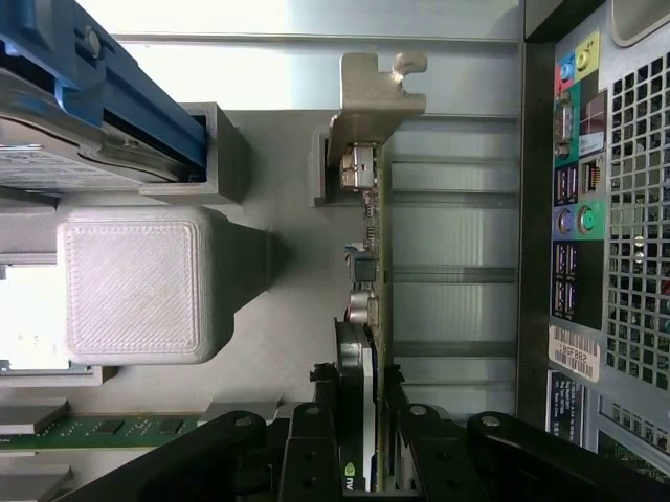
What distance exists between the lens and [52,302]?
0.197 meters

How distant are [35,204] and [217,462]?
0.179 metres

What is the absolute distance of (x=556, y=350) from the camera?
19.7cm

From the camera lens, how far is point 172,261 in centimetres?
7.2

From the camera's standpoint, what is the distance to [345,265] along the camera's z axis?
214mm

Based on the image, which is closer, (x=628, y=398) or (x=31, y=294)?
(x=628, y=398)

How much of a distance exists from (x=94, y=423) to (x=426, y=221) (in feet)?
0.651

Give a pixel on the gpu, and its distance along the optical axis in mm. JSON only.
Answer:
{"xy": [369, 261], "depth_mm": 144}

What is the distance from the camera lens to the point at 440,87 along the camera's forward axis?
21.5 centimetres

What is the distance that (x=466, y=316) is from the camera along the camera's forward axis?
0.220m

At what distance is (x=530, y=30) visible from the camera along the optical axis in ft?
0.631

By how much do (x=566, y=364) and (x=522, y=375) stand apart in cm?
2.3

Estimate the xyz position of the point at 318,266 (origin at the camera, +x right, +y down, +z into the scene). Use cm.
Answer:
(-0.8, 0.5, 21.4)

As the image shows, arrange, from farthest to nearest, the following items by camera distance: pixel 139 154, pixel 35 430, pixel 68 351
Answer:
1. pixel 35 430
2. pixel 139 154
3. pixel 68 351

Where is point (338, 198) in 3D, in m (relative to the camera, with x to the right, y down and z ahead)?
(0.002, -0.029, 0.208)

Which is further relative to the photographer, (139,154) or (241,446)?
(139,154)

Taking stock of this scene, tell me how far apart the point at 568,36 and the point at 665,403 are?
0.518 ft

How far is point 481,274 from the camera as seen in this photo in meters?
0.219
